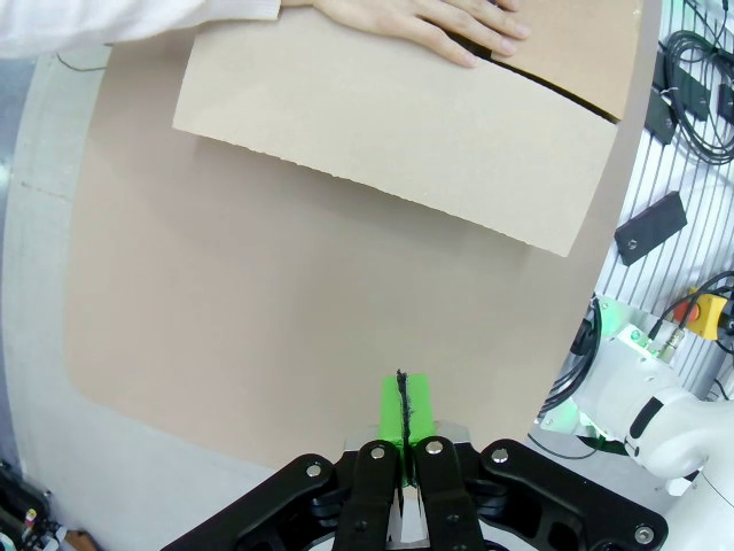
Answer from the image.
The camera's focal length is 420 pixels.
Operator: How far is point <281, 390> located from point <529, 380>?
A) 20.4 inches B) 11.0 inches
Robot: B
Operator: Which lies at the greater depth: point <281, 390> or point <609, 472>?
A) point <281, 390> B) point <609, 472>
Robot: B
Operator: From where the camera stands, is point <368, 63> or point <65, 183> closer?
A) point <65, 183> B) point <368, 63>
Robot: B
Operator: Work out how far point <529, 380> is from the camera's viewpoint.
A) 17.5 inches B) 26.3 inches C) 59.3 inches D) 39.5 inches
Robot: A
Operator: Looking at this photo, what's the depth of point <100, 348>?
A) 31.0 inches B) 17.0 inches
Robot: B
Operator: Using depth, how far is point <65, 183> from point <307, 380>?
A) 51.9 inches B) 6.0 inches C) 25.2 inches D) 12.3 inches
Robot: A
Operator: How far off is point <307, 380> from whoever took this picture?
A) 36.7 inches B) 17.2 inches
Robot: B
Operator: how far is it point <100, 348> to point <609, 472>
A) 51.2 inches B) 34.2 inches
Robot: A
